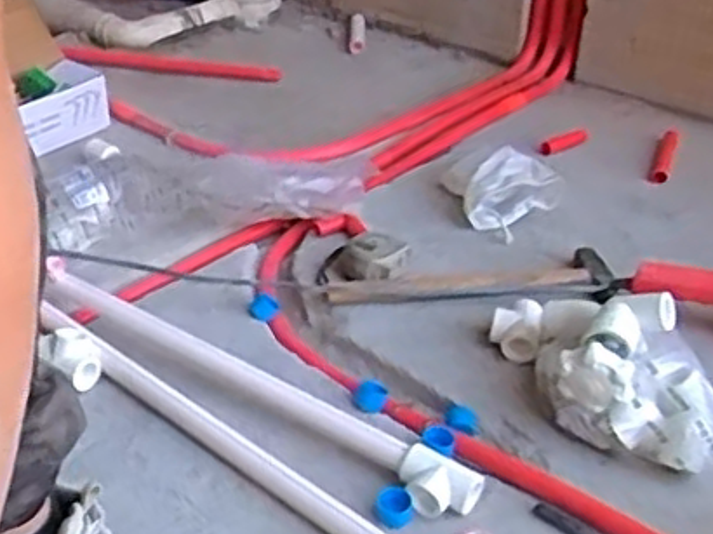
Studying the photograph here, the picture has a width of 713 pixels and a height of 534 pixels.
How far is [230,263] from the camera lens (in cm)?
115.1

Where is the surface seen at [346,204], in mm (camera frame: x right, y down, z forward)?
(-13, -74, 1200)

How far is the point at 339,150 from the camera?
1.344m

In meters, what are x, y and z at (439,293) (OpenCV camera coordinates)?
(0.088, 0.029, 1.102)

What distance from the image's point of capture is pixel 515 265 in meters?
1.171

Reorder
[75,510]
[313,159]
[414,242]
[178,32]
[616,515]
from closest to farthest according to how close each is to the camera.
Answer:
[75,510] → [616,515] → [414,242] → [313,159] → [178,32]

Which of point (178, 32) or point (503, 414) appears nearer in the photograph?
point (503, 414)

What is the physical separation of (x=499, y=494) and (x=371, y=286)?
32.8 cm

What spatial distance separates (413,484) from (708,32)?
0.940 meters

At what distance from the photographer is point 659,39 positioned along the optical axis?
153.7 cm

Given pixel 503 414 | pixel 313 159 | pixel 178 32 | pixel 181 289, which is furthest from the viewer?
pixel 178 32

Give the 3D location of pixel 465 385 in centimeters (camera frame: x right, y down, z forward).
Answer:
(10.4, 11.6, 97.8)

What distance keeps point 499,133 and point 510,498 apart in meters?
0.834

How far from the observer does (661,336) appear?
933mm

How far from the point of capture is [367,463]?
0.864 meters

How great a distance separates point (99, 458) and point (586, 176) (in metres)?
0.828

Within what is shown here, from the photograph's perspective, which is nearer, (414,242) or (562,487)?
(562,487)

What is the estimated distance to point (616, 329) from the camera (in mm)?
917

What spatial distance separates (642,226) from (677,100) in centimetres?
32.9

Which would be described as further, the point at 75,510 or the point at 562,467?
the point at 562,467

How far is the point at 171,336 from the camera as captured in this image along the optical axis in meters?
0.978

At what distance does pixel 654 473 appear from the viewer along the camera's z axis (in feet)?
2.852

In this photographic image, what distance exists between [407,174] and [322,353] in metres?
0.395
